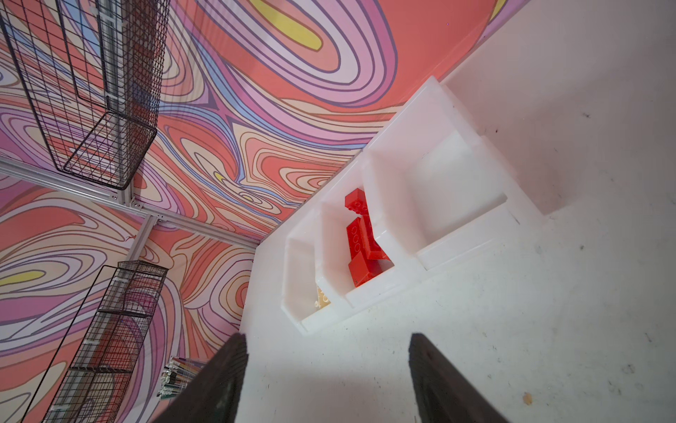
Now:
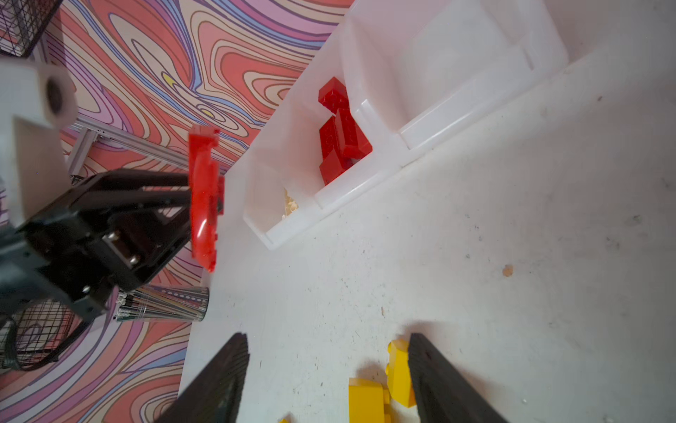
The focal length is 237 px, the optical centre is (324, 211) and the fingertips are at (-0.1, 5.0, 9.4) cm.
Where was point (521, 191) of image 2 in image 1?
[529, 320]
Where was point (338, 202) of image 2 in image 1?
[367, 303]
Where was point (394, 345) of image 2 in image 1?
out of view
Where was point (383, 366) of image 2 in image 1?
out of view
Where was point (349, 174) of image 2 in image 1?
[375, 282]
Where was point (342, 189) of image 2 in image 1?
[370, 293]
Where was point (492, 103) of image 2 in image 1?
[492, 243]
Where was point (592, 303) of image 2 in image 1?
out of view
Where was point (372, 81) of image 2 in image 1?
[390, 211]
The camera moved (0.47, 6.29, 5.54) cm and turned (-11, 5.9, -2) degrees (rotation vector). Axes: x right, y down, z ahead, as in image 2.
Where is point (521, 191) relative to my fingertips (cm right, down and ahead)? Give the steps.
Same point in image 1: (529, 320)
Lens distortion: small, but non-square pixels can throw off triangulation
Depth by eye ≈ 16.9 cm
Right of the camera = (x - centre x) * depth / focal length = (521 - 324) * 16.9 / 237 = 14.0 cm
Down from the camera = (y - centre y) * depth / focal length = (191 - 211) * 16.9 / 237 = -1.4 cm
From the fingertips = (right, down, depth) - fingertips = (14.0, -1.4, 16.9) - (-0.1, 5.0, 9.4) = (14.1, -6.4, 7.5) cm
Between the fingers? no
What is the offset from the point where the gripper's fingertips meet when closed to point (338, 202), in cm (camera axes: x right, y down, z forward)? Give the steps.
Same point in image 1: (367, 303)
Lens distortion: small, but non-square pixels can throw off triangulation
Depth by eye ≈ 27.4 cm
Right of the camera = (x - centre x) * depth / focal length = (338 - 324) * 27.4 / 237 = 1.6 cm
Down from the camera = (y - centre y) * depth / focal length = (202 - 211) * 27.4 / 237 = -1.0 cm
From the fingertips = (right, down, depth) - fingertips = (1.6, -1.0, 27.4) - (-0.1, 5.0, 9.4) = (1.7, -6.0, 18.0) cm
Between the fingers? no
